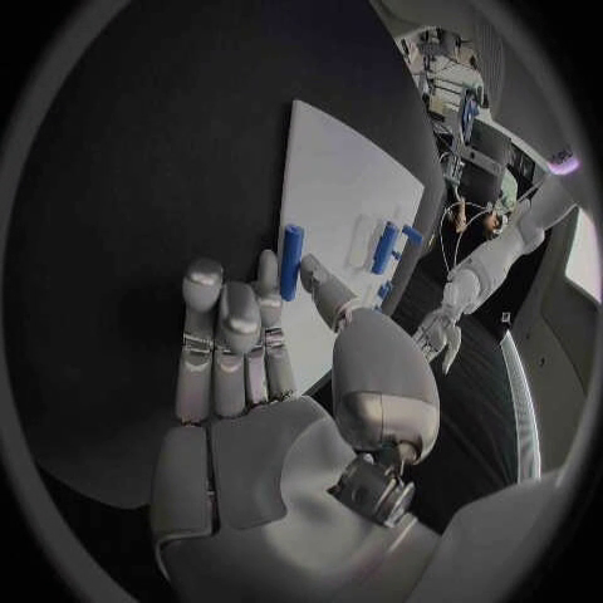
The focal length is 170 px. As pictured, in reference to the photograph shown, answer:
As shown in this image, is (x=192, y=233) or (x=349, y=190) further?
(x=349, y=190)

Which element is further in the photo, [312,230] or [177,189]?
[312,230]

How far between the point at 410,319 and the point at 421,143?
1.538 metres

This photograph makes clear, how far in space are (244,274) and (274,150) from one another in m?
0.076

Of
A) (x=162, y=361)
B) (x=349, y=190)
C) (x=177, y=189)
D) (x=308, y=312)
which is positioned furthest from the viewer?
(x=308, y=312)

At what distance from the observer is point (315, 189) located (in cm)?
12.7

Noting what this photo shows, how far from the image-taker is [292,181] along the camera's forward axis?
0.357ft

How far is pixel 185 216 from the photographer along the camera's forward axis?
79 millimetres

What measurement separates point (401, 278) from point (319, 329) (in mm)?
463

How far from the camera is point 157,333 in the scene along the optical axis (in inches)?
3.83

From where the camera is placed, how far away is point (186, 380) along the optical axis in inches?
2.81

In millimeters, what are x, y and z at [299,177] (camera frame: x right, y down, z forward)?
(2, -73, 112)

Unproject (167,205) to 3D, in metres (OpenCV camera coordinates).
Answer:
(-0.071, -0.042, 0.070)

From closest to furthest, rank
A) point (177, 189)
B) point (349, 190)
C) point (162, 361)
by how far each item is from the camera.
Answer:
point (177, 189) < point (162, 361) < point (349, 190)

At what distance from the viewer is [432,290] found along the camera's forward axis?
1962mm

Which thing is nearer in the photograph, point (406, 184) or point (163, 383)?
point (163, 383)

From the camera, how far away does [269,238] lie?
4.98 inches

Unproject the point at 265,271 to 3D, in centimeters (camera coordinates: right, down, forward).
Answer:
(-2.3, -1.7, 12.0)

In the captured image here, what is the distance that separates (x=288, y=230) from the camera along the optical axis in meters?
0.117

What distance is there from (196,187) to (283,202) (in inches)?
2.37

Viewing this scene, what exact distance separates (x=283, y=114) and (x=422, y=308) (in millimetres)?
2113

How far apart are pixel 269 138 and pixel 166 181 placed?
2.55 inches

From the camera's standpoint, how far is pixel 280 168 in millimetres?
103
